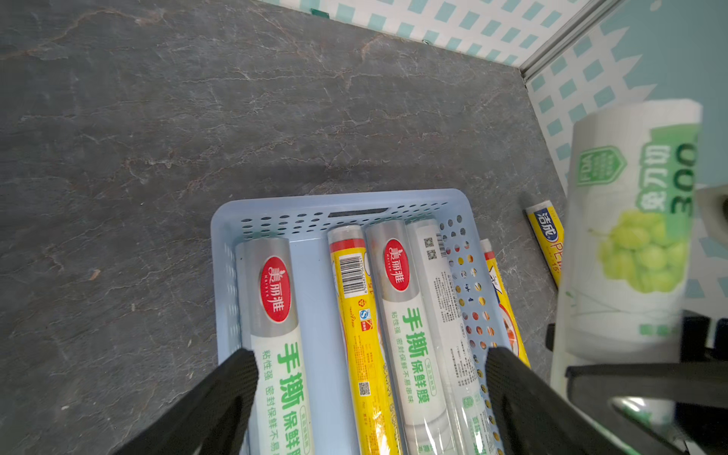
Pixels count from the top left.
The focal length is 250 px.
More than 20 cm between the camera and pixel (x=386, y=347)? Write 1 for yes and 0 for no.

1

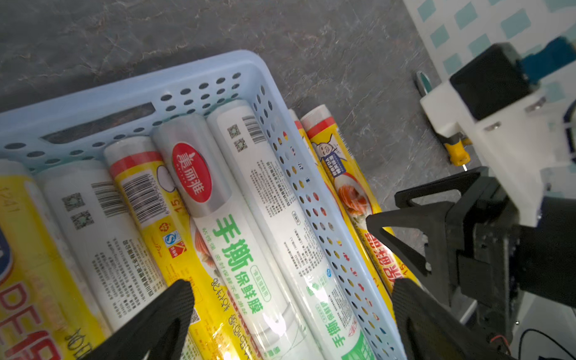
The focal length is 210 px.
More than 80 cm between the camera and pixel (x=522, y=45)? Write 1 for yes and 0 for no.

0

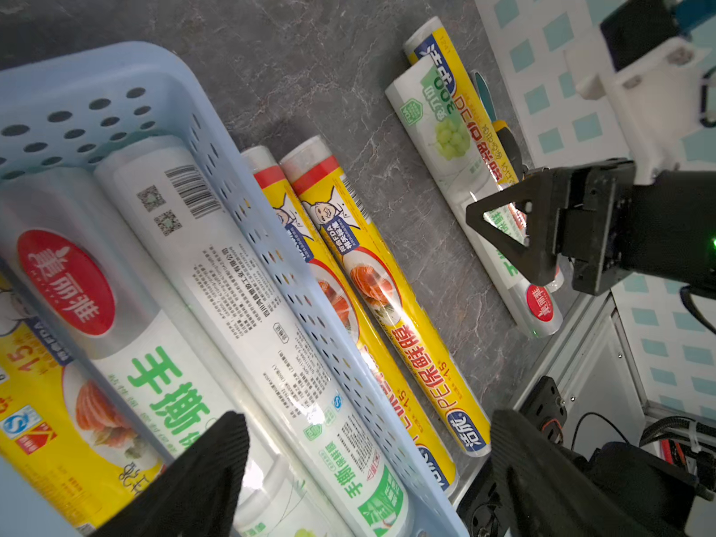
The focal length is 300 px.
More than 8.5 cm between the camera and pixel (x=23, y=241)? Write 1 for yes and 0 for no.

1

